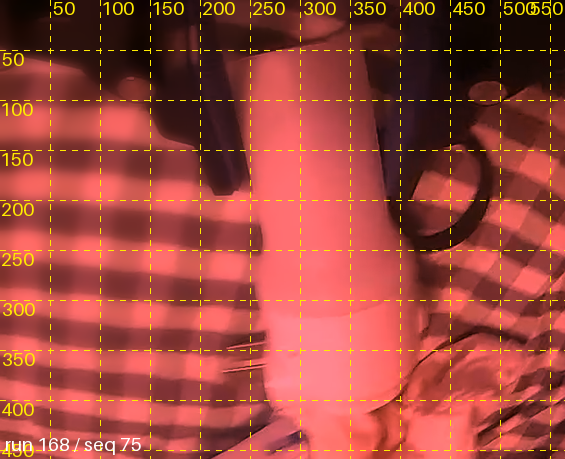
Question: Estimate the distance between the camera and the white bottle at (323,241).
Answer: 111 millimetres

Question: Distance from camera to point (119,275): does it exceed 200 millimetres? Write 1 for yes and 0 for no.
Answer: 0

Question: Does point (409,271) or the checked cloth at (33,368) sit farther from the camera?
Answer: the checked cloth at (33,368)

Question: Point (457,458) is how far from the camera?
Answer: 127 millimetres

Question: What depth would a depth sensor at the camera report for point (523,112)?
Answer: 124 millimetres

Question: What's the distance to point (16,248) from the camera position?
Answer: 127 millimetres

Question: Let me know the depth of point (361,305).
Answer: 113 millimetres

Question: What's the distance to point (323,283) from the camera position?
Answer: 113 millimetres

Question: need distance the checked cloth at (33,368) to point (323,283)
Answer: 101 millimetres

